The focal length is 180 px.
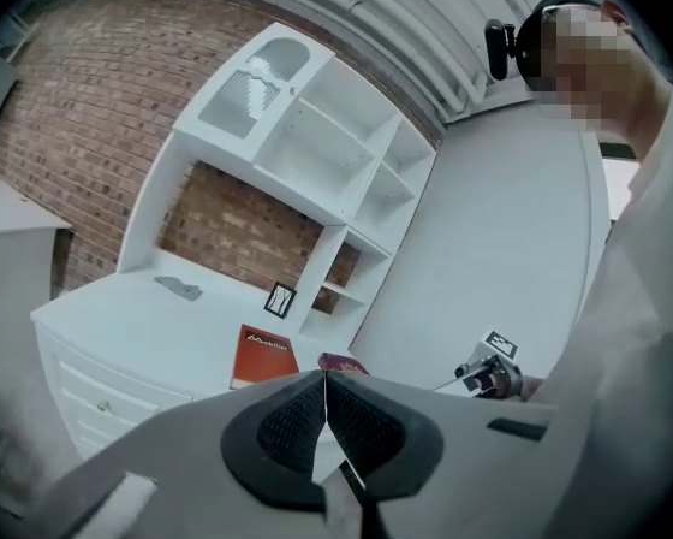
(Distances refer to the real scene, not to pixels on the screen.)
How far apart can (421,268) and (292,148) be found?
97.8 centimetres

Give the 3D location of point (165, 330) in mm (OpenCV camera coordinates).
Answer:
(-429, 147, 330)

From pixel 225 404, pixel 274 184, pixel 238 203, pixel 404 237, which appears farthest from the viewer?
pixel 404 237

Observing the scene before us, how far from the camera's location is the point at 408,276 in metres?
1.14

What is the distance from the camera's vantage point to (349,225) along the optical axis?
725 mm

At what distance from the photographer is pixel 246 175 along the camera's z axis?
61.7 centimetres

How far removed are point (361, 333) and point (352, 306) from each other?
0.44 m

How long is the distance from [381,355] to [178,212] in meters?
1.35

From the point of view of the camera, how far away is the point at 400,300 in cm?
111.3

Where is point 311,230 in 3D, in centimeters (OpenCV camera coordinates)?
(-13.2, -21.4, 97.4)

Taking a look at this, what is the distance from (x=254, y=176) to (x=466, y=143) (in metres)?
1.54

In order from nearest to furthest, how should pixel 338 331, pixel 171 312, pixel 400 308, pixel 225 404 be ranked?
pixel 225 404
pixel 171 312
pixel 338 331
pixel 400 308

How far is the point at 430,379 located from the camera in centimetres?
75.5

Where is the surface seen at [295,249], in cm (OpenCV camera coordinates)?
(-22.0, -10.8, 95.3)

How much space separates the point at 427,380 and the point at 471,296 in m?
0.47

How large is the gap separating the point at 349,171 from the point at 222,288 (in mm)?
842

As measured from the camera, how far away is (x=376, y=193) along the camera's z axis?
1007mm

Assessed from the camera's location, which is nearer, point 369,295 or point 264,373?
point 264,373

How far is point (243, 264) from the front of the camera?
2.772ft

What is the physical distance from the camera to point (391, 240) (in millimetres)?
894

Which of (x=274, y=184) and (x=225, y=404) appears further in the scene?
(x=274, y=184)

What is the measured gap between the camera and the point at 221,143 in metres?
0.45

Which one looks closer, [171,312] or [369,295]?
[171,312]
